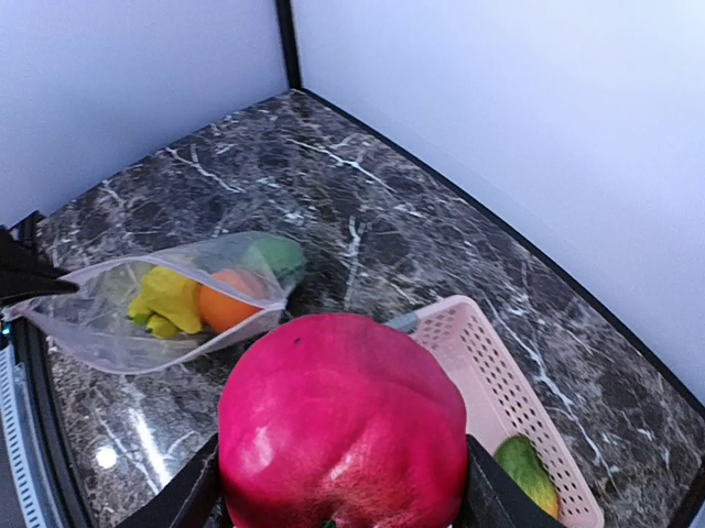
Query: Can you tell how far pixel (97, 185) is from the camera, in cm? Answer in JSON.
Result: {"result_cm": 70.2}
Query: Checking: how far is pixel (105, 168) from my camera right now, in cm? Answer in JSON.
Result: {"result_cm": 73.9}
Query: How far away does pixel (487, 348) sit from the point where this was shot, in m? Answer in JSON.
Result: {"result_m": 0.377}
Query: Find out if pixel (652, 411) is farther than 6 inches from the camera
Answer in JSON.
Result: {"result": true}
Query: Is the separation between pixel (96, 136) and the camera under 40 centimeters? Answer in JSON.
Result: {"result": false}
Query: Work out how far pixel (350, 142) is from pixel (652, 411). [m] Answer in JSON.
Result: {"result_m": 0.684}
